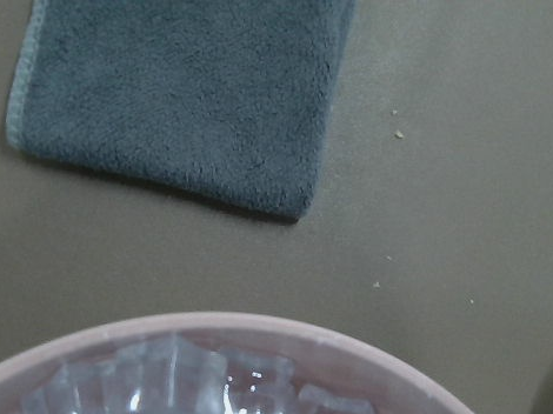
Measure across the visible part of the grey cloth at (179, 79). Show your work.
Real size ≈ 12.0 cm
Edge pixels: (22, 46), (326, 110)
Apparent size = sqrt((326 - 22)^2 + (110 - 46)^2) = 311 px
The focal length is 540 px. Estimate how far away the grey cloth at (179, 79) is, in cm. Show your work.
Distance = focal length * real size / apparent size = 540 * 12.0 / 311 = 20.8 cm
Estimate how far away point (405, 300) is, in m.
0.241
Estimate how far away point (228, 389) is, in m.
0.163
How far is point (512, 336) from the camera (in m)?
0.250
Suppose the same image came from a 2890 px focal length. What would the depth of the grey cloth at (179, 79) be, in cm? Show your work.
Distance = focal length * real size / apparent size = 2890 * 12.0 / 311 = 111.5 cm
